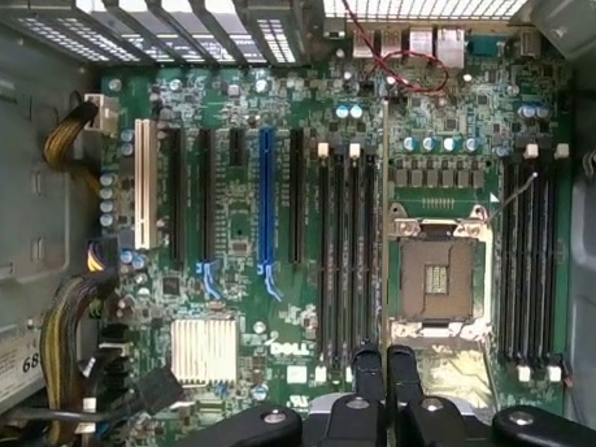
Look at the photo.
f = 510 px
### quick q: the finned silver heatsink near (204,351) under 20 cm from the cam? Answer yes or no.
no

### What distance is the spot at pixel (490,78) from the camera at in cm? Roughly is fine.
33 cm

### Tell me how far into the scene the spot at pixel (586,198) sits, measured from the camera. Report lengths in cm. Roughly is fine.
32 cm

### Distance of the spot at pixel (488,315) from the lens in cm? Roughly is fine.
34 cm

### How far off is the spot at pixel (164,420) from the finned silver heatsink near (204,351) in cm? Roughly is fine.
6 cm

